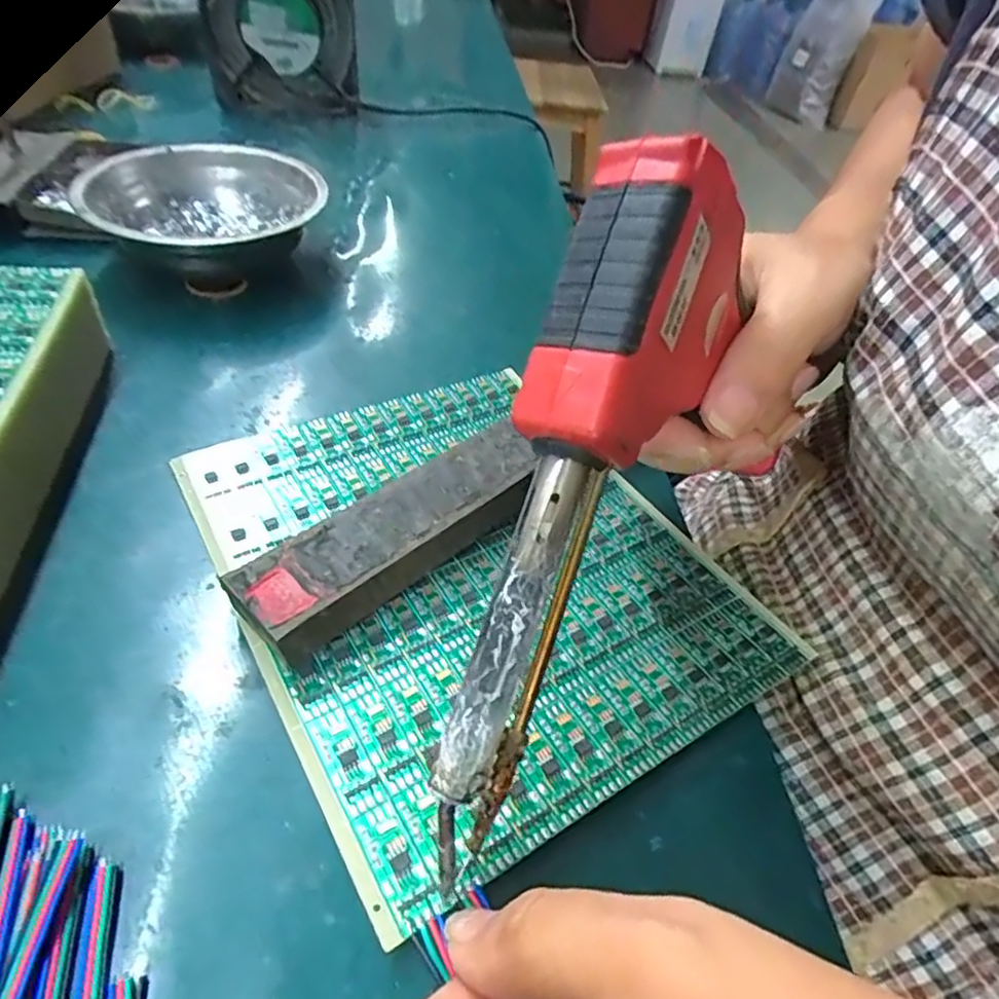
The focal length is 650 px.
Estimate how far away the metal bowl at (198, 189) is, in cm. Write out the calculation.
Edges: (68, 195), (328, 195)
Real span ≈ 15.1 cm
Span in the image = 328 − 68 = 260 px
Depth = focal length × real span ÷ span in the image = 650 × 15.1 ÷ 260 = 37.8 cm
